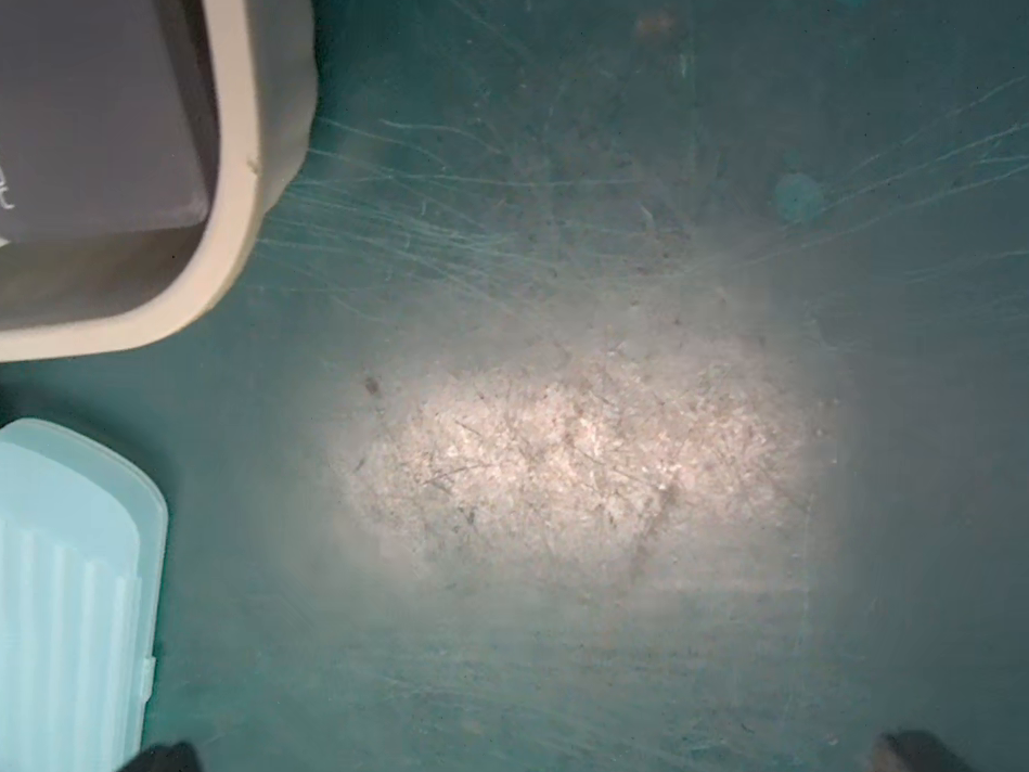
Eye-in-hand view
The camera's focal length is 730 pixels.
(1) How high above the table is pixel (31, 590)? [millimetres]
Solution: Approx. 18 mm
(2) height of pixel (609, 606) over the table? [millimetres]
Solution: Approx. 0 mm
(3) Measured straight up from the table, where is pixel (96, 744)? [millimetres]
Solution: Approx. 19 mm
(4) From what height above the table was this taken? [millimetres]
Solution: Approx. 200 mm
